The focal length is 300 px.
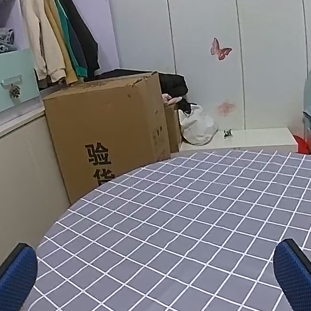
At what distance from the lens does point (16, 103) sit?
1190 millimetres

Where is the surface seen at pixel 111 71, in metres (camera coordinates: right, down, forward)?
(-0.257, -0.499, 1.686)

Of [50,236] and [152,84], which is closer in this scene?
[50,236]

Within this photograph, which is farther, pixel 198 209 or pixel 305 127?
pixel 305 127

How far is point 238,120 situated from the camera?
1.768 meters

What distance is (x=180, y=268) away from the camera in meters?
0.343

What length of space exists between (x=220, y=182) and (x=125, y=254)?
235 mm

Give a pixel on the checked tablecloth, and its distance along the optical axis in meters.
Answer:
(202,272), 0.328 meters

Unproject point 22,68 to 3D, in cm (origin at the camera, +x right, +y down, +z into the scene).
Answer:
(-60.9, -39.7, 120.9)

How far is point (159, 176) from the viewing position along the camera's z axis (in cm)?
59.3

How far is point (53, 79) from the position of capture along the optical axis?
134.5 centimetres

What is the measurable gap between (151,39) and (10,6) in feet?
2.810

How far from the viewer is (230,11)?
152.7cm

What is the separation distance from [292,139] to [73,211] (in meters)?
1.353

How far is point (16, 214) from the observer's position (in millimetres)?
1049

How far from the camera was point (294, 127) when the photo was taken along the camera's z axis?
169.2cm

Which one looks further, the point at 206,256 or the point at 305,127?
the point at 305,127

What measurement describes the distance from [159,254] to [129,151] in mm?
852
